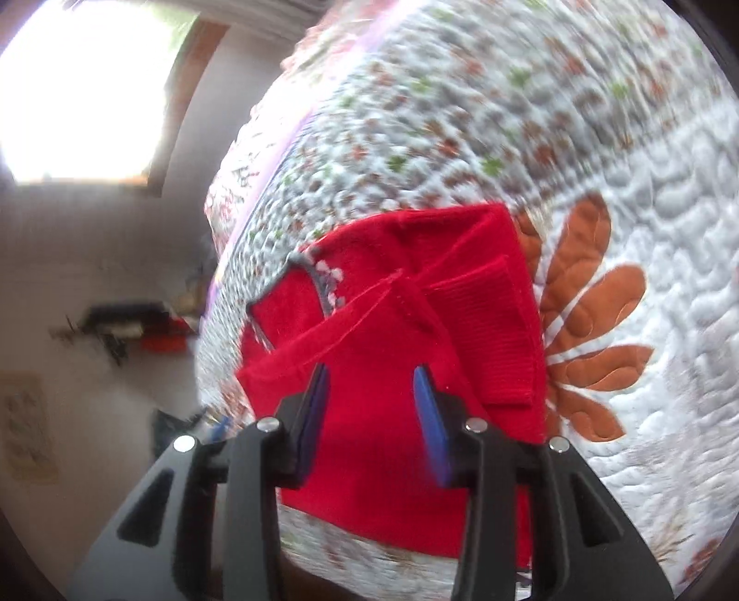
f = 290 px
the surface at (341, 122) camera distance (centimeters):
18.5
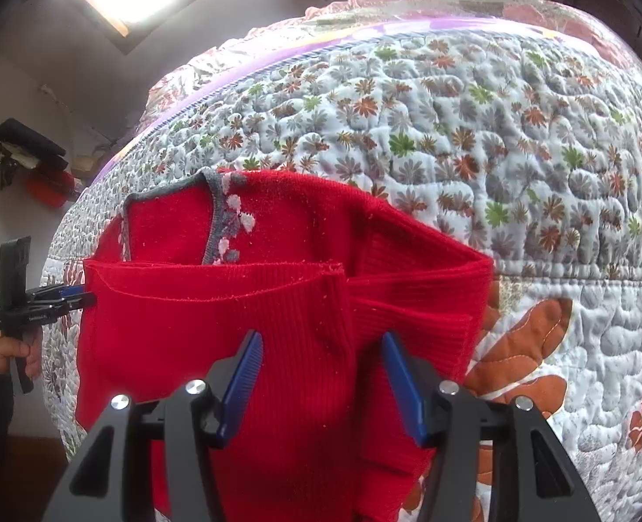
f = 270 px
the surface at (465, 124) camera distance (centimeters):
11.5
